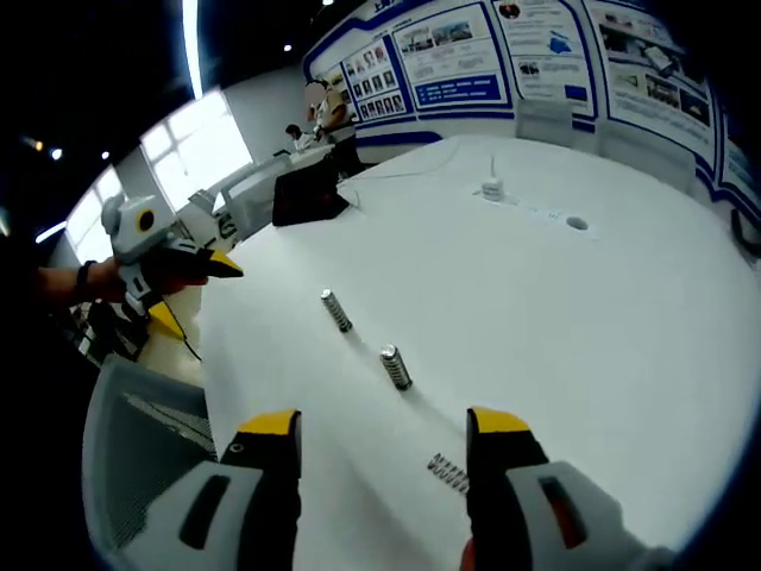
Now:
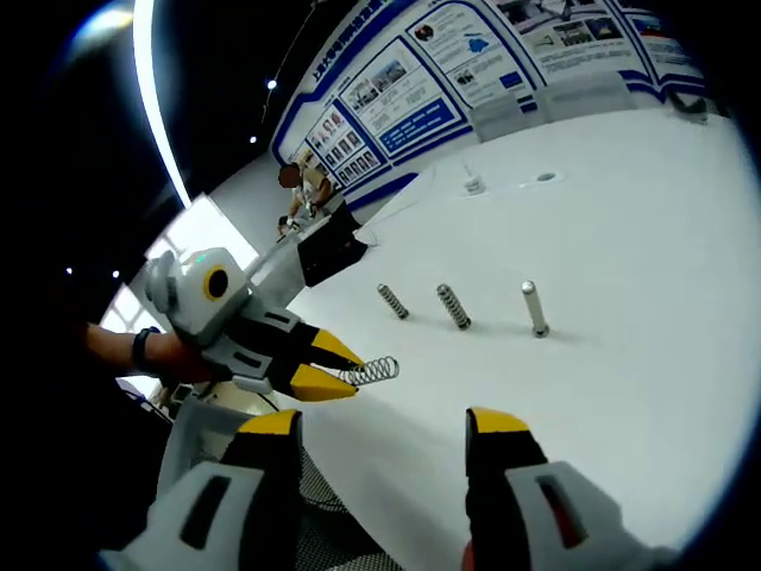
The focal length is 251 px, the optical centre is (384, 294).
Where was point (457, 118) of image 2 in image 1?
[502, 100]
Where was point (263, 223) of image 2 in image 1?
[268, 130]
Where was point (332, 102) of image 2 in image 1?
[382, 37]
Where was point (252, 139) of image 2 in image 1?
[287, 47]
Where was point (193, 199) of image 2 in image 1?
[205, 91]
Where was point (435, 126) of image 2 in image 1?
[477, 99]
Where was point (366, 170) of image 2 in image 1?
[389, 113]
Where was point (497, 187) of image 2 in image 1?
[516, 203]
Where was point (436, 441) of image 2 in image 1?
[326, 501]
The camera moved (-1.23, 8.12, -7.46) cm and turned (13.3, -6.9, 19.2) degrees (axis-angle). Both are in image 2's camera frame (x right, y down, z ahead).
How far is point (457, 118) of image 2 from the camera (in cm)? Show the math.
Same point in image 1: (502, 100)
Lens distortion: too large to triangulate
Depth by eye ≈ 180.3 cm
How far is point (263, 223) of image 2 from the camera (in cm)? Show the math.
Same point in image 1: (268, 130)
Lens distortion: too large to triangulate
Depth by eye ≈ 411.8 cm
